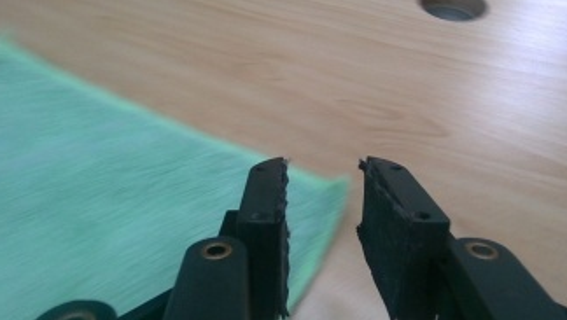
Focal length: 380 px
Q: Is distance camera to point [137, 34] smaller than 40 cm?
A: Yes.
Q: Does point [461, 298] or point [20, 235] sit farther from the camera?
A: Point [20, 235].
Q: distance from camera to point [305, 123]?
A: 19.9 cm.
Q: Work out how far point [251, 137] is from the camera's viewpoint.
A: 19.4 cm.
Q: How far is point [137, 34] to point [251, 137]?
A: 12.3 cm.
